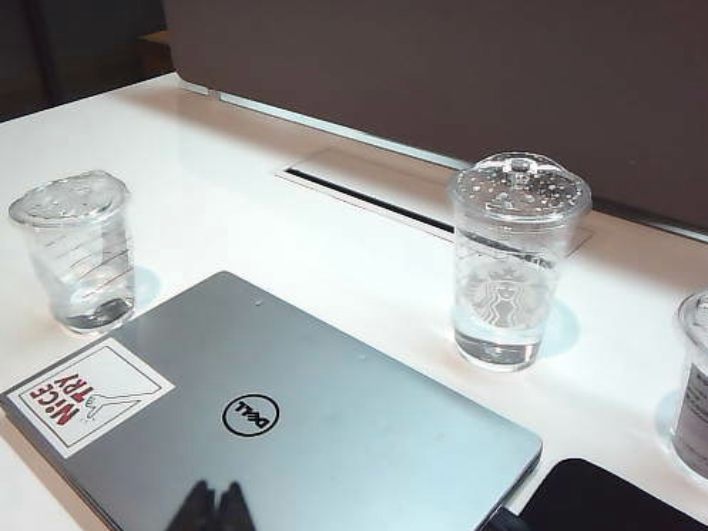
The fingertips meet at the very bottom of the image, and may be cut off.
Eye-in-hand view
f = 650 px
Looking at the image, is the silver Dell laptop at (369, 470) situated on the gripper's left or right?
From what I can see, right.
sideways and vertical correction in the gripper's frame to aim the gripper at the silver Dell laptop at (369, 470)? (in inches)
You'd move 2.4 inches right and 9.7 inches down.
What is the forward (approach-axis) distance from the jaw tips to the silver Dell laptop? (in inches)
Looks like 8.6 inches.
